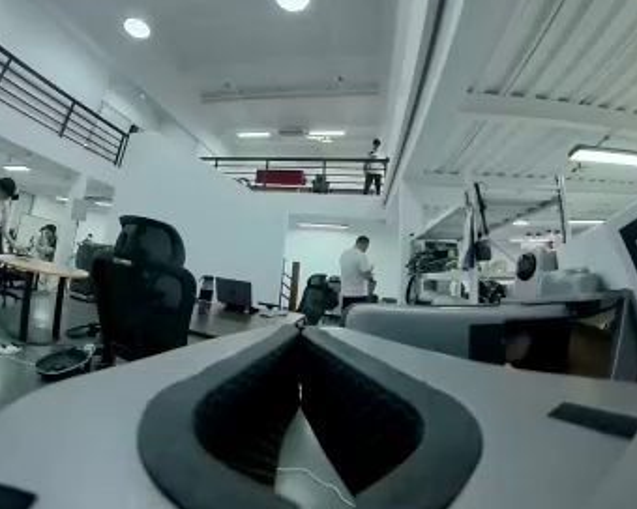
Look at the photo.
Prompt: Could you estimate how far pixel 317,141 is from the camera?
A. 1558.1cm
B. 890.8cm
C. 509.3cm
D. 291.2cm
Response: B

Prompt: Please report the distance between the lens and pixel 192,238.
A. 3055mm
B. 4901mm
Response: B

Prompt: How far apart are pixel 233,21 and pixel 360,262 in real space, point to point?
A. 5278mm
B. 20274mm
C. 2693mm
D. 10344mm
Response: A

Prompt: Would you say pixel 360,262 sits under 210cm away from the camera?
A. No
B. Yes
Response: A

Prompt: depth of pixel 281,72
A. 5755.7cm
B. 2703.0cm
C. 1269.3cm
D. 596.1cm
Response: D

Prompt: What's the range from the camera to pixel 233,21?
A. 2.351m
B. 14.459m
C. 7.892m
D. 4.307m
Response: D

